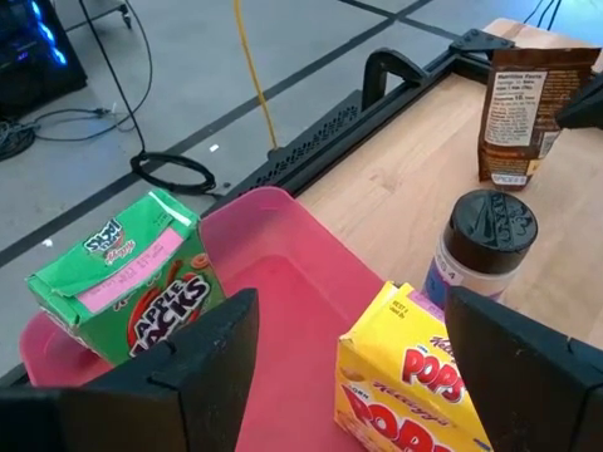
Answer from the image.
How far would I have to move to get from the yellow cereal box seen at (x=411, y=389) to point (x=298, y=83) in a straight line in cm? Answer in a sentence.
Taking depth into account, the yellow cereal box seen at (x=411, y=389) and point (x=298, y=83) are 205.6 centimeters apart.

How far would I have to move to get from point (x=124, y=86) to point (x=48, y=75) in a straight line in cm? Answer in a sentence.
Taking depth into account, point (x=124, y=86) and point (x=48, y=75) are 34.9 centimeters apart.

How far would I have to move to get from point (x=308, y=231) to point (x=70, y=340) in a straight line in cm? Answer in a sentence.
Taking depth into account, point (x=308, y=231) and point (x=70, y=340) are 16.3 centimeters apart.

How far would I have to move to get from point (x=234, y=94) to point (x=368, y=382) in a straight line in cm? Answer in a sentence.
Taking depth into account, point (x=234, y=94) and point (x=368, y=382) are 202.0 centimeters apart.

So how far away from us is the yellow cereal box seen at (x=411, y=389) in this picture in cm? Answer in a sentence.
The distance from the camera to the yellow cereal box seen at (x=411, y=389) is 15.0 centimeters.

